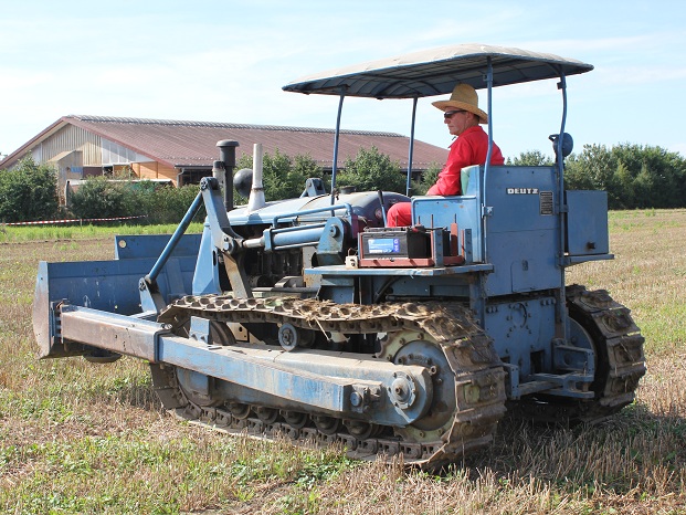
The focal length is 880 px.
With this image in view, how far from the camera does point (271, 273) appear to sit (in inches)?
325

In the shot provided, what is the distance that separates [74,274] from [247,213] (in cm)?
217

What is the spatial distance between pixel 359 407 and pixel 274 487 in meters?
0.82

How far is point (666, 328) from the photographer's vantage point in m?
11.0

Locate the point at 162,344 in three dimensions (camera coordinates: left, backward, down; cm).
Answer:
(158, -767, 76)

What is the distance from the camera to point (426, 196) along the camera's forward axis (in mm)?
6644

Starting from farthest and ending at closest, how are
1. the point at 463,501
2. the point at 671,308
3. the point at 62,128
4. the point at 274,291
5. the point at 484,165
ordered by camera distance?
the point at 62,128
the point at 671,308
the point at 274,291
the point at 484,165
the point at 463,501

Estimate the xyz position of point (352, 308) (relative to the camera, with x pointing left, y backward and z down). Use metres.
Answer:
(-0.07, -6.42, 0.38)

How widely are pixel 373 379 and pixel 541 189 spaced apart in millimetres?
2031

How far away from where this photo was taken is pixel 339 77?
7.11m

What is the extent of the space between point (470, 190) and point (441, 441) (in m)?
1.80

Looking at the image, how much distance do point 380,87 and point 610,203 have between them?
179ft

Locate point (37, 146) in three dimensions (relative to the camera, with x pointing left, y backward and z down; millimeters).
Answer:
(19142, -54642, -6945)

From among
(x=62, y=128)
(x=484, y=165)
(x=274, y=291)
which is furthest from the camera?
(x=62, y=128)

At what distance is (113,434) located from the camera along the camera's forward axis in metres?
7.30

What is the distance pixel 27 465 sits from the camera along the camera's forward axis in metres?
6.34

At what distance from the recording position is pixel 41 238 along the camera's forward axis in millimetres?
31137

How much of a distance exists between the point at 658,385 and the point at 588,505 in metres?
3.28

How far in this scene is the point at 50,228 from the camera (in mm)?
35624

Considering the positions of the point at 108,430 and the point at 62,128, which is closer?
the point at 108,430

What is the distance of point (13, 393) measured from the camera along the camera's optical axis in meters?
8.33

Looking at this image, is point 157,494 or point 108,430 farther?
point 108,430
